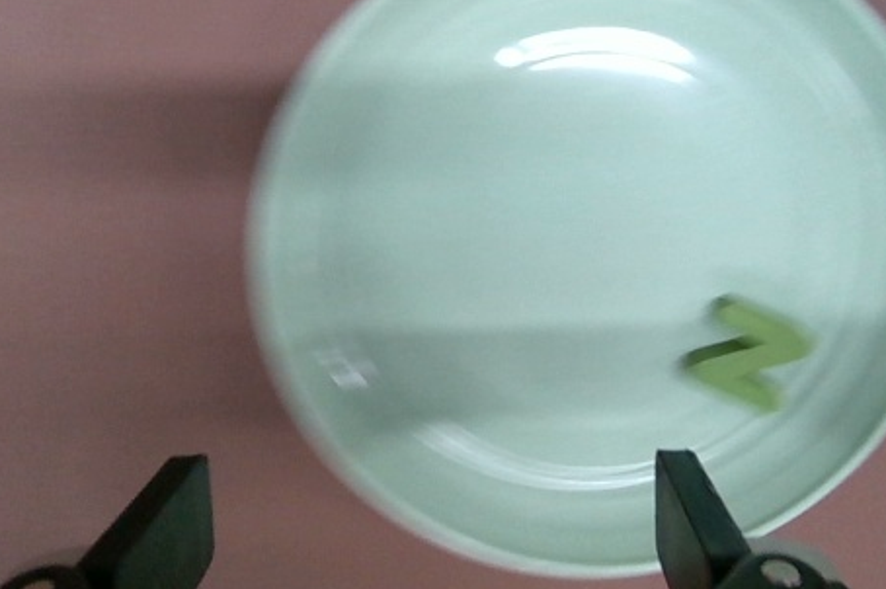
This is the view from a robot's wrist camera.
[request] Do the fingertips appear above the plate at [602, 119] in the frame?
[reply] no
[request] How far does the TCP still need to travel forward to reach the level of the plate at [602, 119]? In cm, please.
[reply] 7.0
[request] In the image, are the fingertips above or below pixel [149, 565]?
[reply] above
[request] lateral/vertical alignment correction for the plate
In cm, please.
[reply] 4.7 right / 7.3 up
